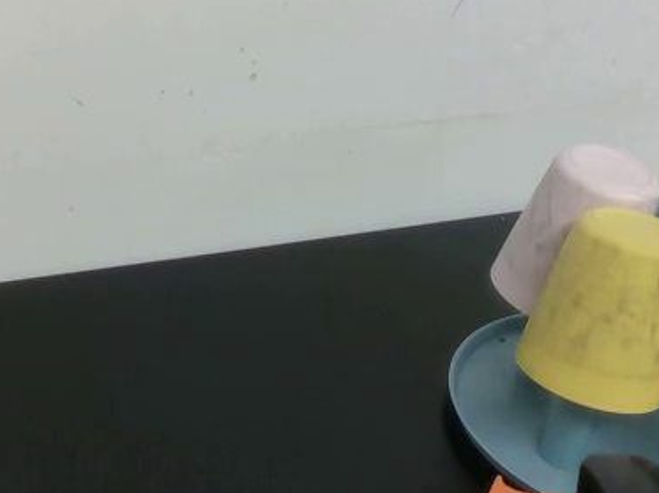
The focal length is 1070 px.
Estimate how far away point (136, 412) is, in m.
0.586
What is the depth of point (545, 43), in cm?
78.6
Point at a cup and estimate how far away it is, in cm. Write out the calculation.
Position in the image: (585, 179)
Endpoints: (491, 277), (634, 159)
Apparent size = sqrt((634 - 491)**2 + (277 - 159)**2) = 185 px
Actual size ~ 10.2 cm
Depth = focal length * actual size / apparent size = 1070 * 10.2 / 185 = 59.0 cm
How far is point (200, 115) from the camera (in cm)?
68.9
